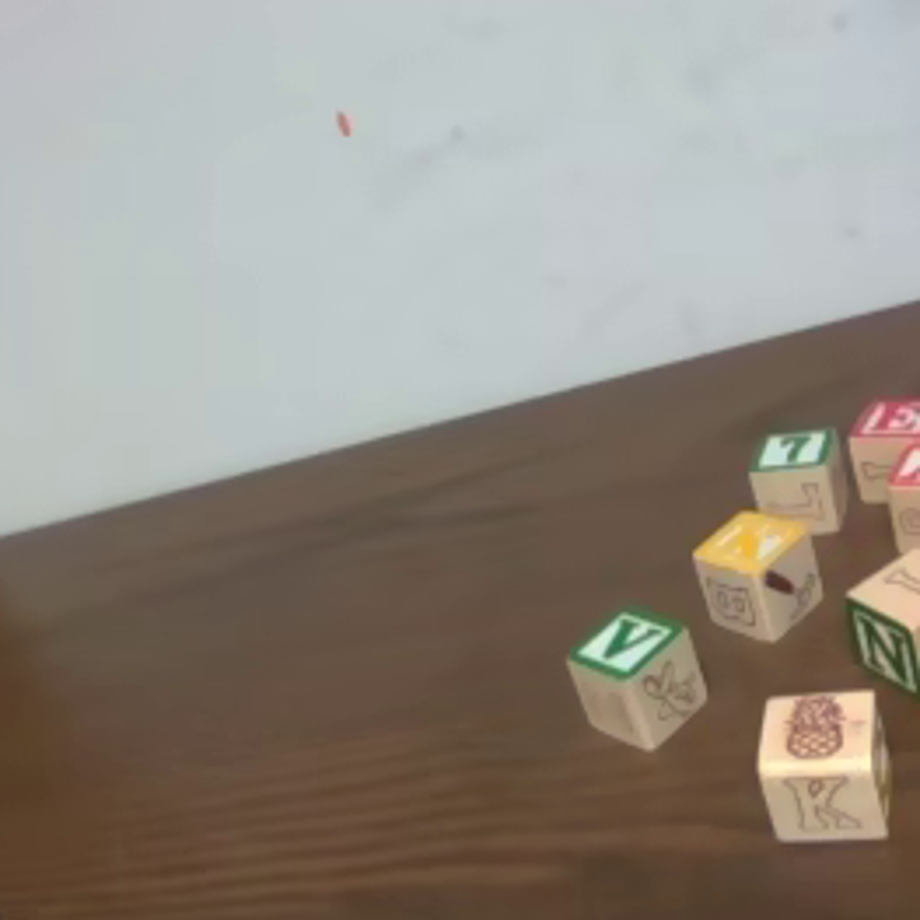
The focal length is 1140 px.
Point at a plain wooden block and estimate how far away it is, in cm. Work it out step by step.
Position in the image: (827, 757)
Endpoints: (818, 693), (828, 840)
Apparent size = √((828 - 818)² + (840 - 693)²) = 147 px
True size ≈ 4.0 cm
Depth = focal length · true size / apparent size = 1140 · 4.0 / 147 = 31.0 cm
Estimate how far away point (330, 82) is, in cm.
55.9
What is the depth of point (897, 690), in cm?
35.1
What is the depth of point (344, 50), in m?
0.552
